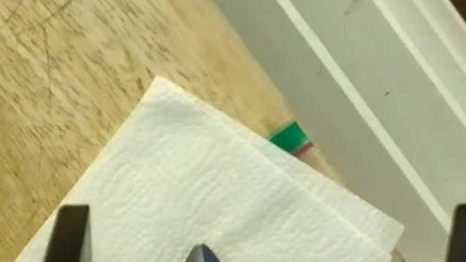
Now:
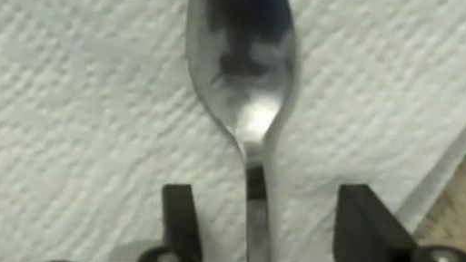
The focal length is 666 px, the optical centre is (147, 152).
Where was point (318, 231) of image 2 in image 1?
out of view
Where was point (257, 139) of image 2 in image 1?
out of view
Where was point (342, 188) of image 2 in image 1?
out of view
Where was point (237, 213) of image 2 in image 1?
out of view
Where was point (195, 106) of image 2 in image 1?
out of view
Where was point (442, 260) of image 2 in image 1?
on the gripper
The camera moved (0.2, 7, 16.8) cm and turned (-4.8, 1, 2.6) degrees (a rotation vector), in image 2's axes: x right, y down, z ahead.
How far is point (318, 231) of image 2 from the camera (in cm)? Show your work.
Match in image 1: out of view, so can't triangulate
Estimated depth ~ 17.5 cm
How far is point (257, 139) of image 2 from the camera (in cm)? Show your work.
Match in image 1: out of view, so can't triangulate
Estimated depth ~ 16.7 cm
